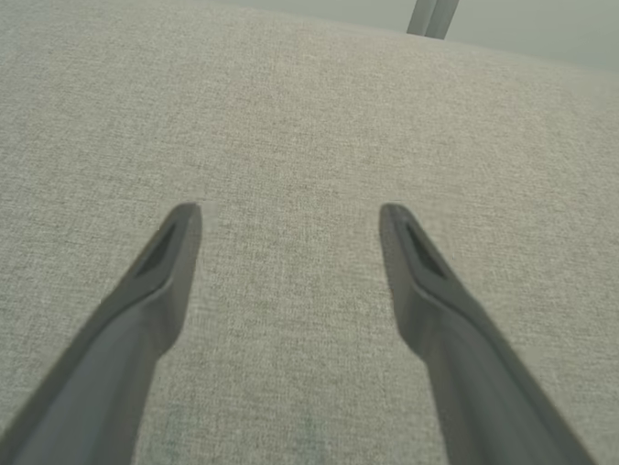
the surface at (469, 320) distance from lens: 0.081 metres.
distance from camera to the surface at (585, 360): 0.192 metres.
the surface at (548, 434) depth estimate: 0.065 metres.
